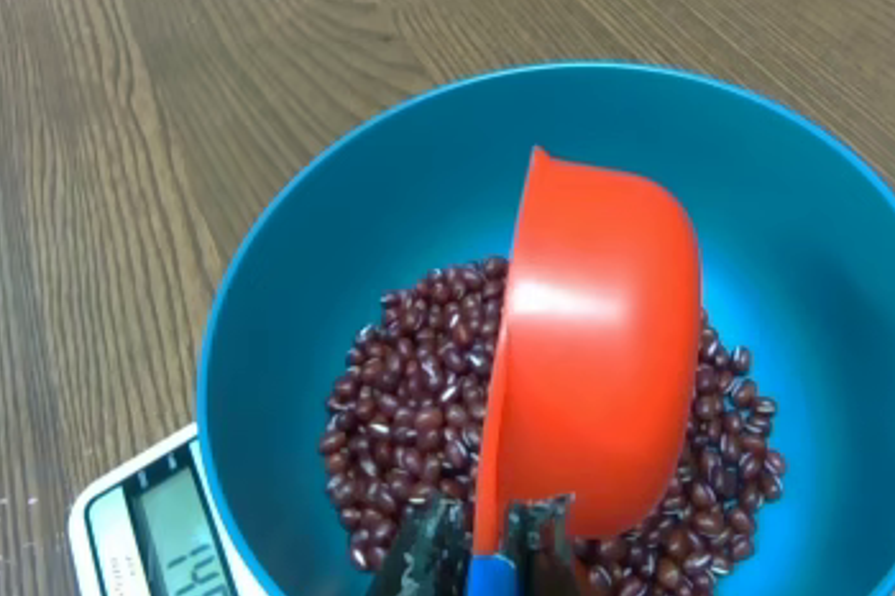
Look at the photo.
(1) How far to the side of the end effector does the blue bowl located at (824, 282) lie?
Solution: 8.3 cm to the right
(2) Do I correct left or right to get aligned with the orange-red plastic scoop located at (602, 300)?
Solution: Right
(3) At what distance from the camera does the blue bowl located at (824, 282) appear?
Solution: 21.9 cm
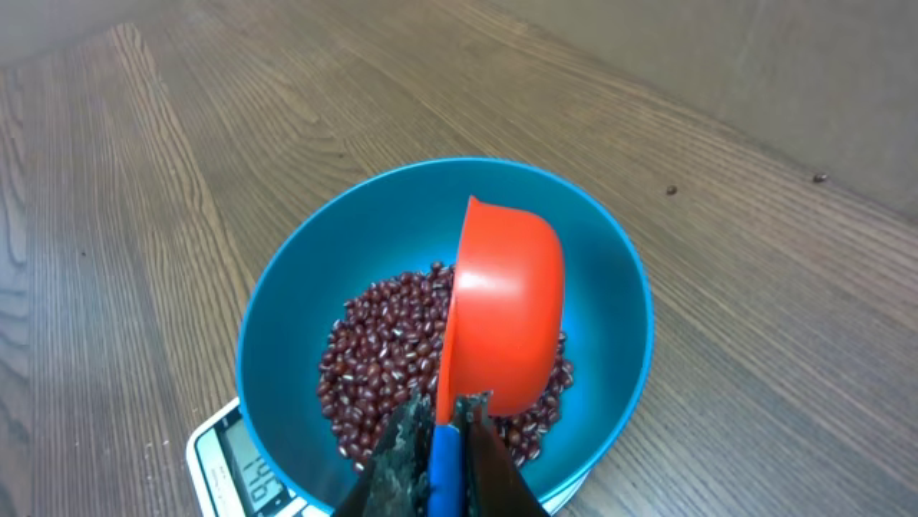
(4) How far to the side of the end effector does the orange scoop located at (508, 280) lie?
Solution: 1.3 cm to the right
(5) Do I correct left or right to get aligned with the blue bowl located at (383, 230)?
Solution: Left
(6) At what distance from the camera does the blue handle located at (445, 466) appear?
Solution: 7.0 cm
